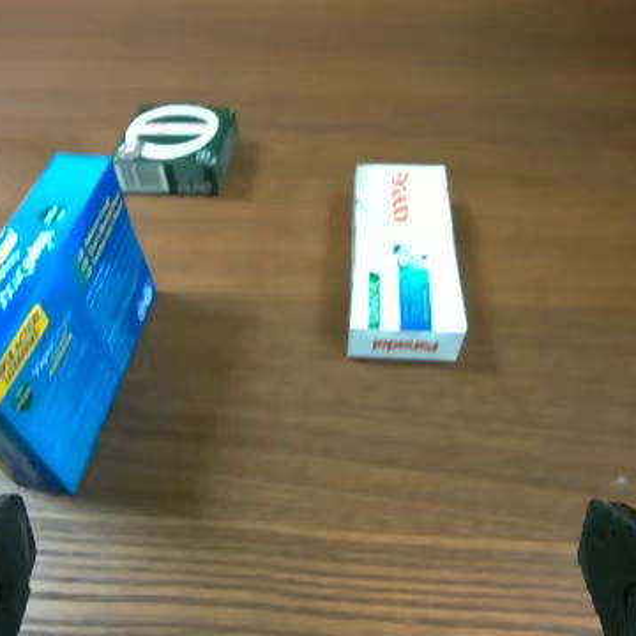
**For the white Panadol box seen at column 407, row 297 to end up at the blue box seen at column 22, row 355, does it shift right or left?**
left

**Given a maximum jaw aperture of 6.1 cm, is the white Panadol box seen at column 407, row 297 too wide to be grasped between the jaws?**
no

